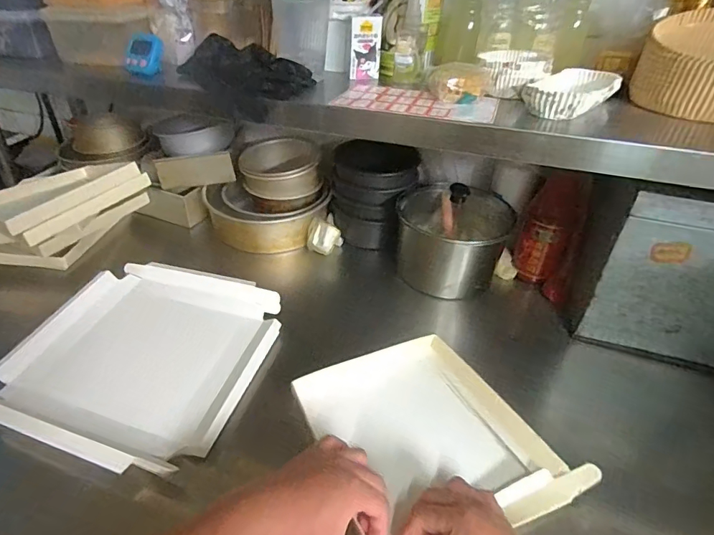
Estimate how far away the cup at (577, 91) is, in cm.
54.3
